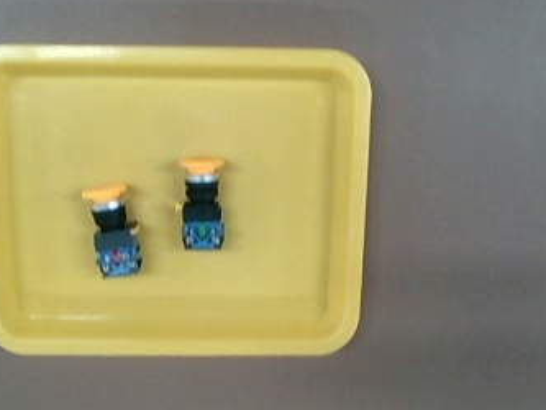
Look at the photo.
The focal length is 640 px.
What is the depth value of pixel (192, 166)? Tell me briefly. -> The camera is separated from pixel (192, 166) by 21.1 in.
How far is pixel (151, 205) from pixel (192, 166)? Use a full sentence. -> A straight line from pixel (151, 205) to pixel (192, 166) would be 2.3 in long.
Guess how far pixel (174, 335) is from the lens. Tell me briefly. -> The camera's distance to pixel (174, 335) comes out to 22.1 in.
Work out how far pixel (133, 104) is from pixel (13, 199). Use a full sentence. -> Taking depth into account, pixel (133, 104) and pixel (13, 199) are 5.4 in apart.
